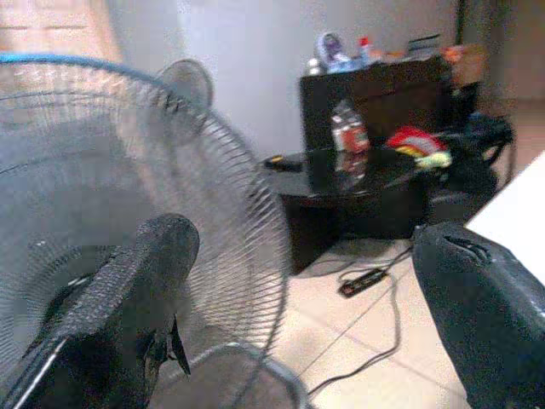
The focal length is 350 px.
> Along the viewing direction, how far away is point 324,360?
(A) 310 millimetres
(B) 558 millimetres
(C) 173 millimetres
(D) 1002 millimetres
(D) 1002 millimetres
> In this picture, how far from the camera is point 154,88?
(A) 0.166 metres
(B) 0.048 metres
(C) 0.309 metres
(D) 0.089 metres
(C) 0.309 metres
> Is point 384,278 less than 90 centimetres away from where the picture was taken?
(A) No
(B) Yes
(A) No
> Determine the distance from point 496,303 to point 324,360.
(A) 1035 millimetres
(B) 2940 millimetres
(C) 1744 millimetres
(A) 1035 millimetres
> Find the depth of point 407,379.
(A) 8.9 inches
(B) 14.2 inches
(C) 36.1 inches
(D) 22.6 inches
(C) 36.1 inches
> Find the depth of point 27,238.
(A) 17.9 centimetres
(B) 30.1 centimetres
(B) 30.1 centimetres
